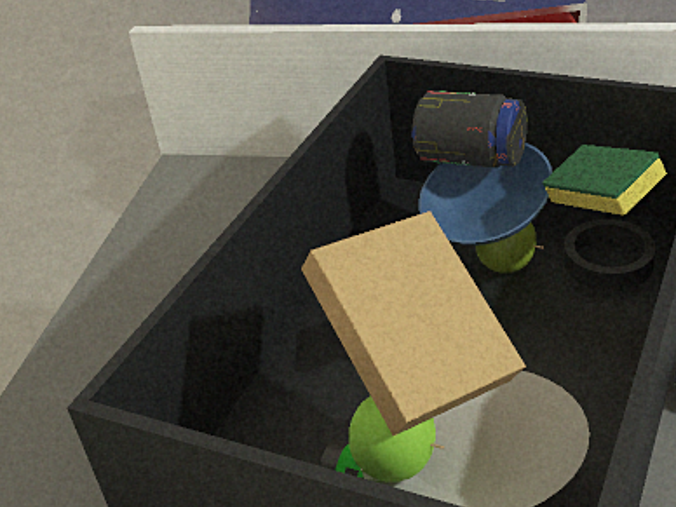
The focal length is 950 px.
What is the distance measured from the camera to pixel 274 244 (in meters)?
0.950

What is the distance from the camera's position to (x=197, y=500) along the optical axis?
722mm

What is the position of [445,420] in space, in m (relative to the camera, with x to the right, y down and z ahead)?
(0.094, 0.146, 0.825)

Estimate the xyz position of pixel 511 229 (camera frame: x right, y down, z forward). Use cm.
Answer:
(18.2, -2.6, 98.6)

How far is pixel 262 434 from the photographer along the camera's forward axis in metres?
0.899

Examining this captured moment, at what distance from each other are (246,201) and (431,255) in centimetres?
49.5

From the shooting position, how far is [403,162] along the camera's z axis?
1.202 metres

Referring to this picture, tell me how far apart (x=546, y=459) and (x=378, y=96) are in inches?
20.68

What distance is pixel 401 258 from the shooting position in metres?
0.763

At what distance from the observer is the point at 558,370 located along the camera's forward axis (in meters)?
0.918

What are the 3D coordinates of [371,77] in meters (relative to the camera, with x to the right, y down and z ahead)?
(0.040, -0.204, 1.095)

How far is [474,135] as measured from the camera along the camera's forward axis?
965 millimetres

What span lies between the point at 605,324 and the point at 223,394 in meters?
0.391

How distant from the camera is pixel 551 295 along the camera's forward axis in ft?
3.300

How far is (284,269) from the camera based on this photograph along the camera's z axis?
0.980 meters
